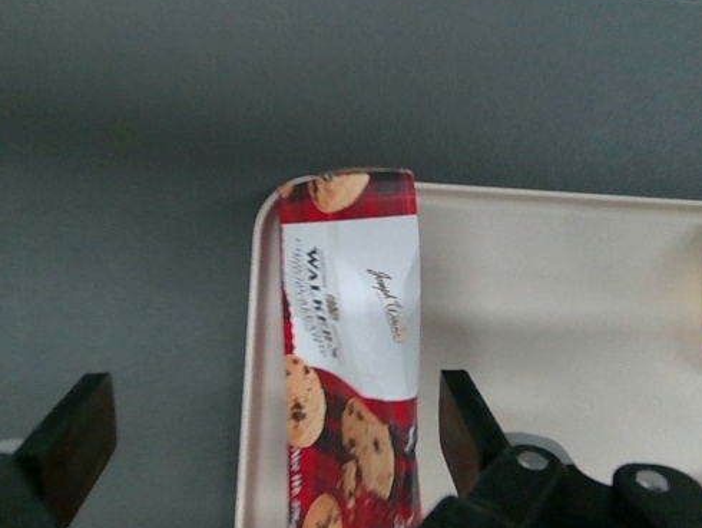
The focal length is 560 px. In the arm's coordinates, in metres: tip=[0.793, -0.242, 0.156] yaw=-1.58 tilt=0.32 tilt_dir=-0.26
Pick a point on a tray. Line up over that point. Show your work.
Tray: at (562, 296)
Where the gripper would land: (269, 327)
Gap right in the image ≈ 0.170 m
Gap up in the image ≈ 0.014 m
Image right, in the arm's axes = (cos(yaw), sin(yaw)) = (cos(-1.58), sin(-1.58)) = (-0.009, -1.000)
Image up, in the arm's axes = (-sin(yaw), cos(yaw)) = (1.000, -0.009)
Move = gap right × image right + gap up × image up = 0.170 × (-0.009, -1.000) + 0.014 × (1.000, -0.009) = (0.012, -0.170) m
Goal = tip + move = (0.793, -0.242) + (0.012, -0.170) = (0.805, -0.412) m
Distance to move = √(0.012² + (-0.170)²) = 0.170 m
Lined up to begin with (within 0.02 m)? 0.170 ≥ 0.02, so no
